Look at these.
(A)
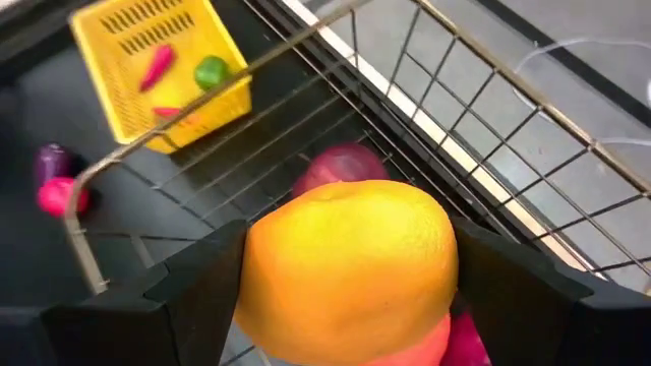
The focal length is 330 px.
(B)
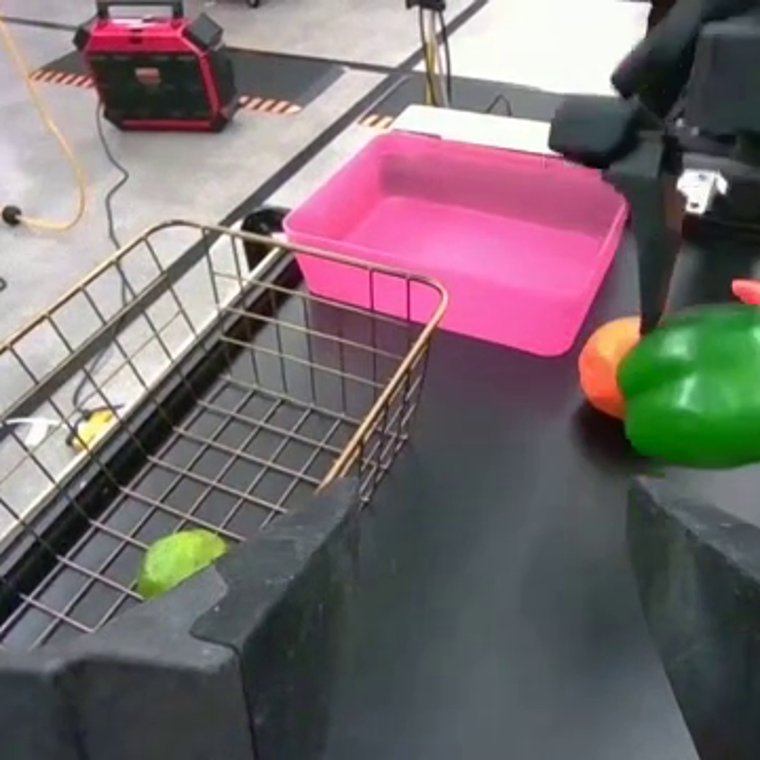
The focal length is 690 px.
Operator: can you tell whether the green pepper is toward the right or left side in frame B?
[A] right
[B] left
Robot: A
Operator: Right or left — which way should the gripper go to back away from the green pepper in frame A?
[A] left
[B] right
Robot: B
